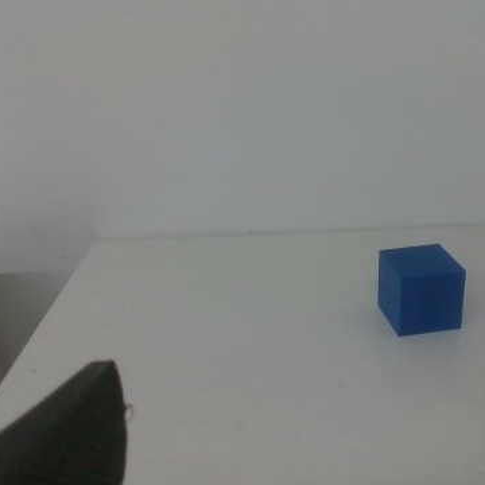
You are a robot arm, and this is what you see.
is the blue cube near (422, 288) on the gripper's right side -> Yes
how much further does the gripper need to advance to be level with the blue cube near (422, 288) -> 30.7 centimeters
